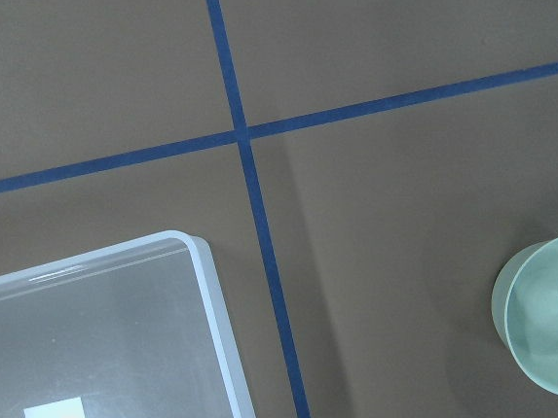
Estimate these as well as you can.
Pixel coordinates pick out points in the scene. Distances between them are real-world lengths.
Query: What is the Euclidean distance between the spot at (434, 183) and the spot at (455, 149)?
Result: 1.3 in.
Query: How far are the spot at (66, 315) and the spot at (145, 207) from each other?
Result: 4.2 in.
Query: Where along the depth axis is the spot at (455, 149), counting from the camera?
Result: 14.5 in.
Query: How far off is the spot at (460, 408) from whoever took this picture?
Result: 14.4 in.
